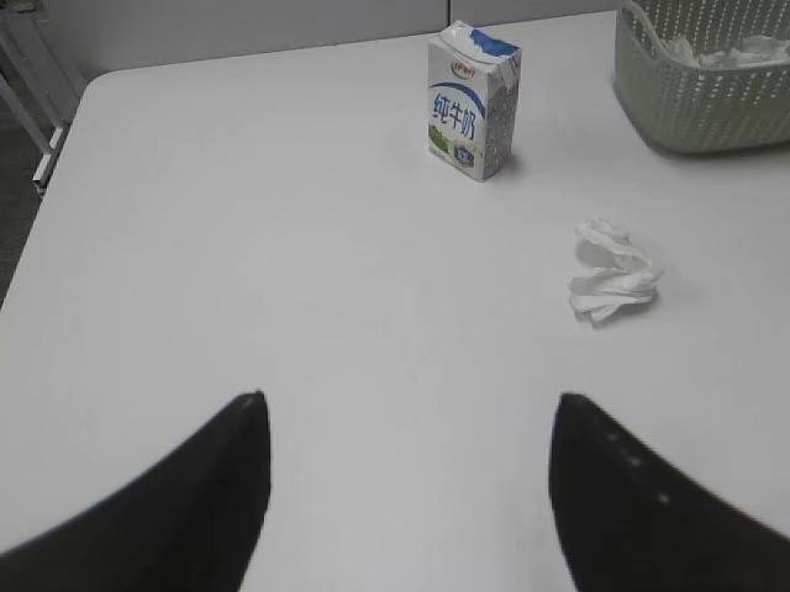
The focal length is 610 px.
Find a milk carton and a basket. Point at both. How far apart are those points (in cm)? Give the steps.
Milk carton: pixel (473, 67), depth ≈ 42.5 cm
Basket: pixel (689, 110), depth ≈ 45.4 cm
Offset across the image ≈ 16.5 cm
Depth offset = 45.4 - 42.5 = 2.9 cm
Total distance = √(offset across the image² + depth offset²) = √(16.5² + 2.9²) = 16.8 cm
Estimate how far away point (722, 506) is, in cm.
8.0
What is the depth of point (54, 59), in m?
1.525
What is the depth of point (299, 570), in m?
0.318
